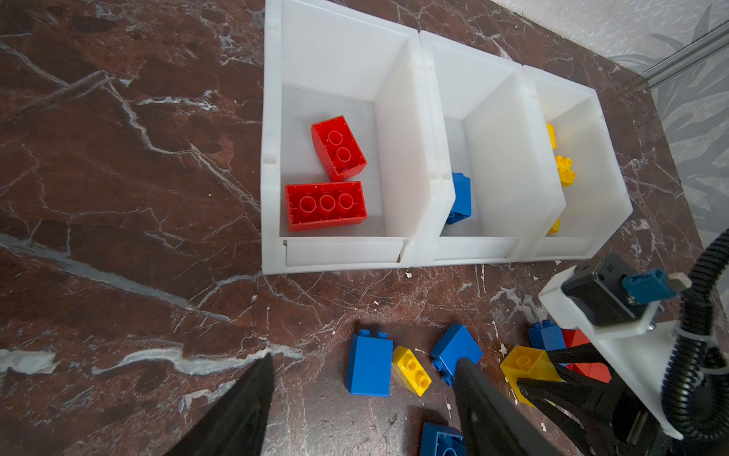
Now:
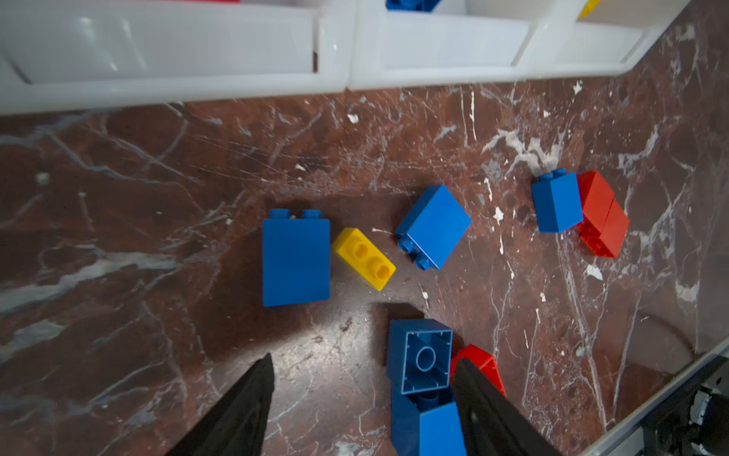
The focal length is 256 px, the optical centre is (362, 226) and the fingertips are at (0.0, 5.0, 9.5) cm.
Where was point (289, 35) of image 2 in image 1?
[391, 248]
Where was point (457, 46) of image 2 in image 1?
[473, 250]
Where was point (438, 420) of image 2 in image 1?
out of view
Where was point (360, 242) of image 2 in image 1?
[412, 358]
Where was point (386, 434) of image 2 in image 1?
out of view
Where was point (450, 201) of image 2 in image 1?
[468, 336]
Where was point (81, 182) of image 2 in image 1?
[269, 302]
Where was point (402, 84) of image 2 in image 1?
[441, 265]
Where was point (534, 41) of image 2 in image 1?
[519, 246]
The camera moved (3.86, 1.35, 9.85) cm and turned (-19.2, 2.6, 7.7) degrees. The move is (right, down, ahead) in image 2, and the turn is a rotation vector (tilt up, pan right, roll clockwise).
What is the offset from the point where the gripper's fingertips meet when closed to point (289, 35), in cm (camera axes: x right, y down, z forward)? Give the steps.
In image 1: (391, 248)
Lens distortion: small, but non-square pixels can throw off triangulation
Estimated depth ≈ 9.6 cm
Right of the camera ≈ -2.7 cm
Down from the camera ≈ -6.8 cm
From the fingertips = (right, down, depth) − fingertips = (-2.7, -6.8, 9.6) − (0.0, 5.0, 9.5) = (-2.7, -11.8, 0.1) cm
Between the fingers? no
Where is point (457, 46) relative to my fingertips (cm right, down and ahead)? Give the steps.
In image 1: (473, 250)
Lens distortion: small, but non-square pixels can throw off triangulation
Estimated depth ≈ 12.8 cm
Right of the camera ≈ 4.8 cm
Down from the camera ≈ -8.4 cm
From the fingertips = (right, down, depth) − fingertips = (4.8, -8.4, 12.8) − (0.0, 5.0, 9.5) = (4.8, -13.4, 3.3) cm
Between the fingers? no
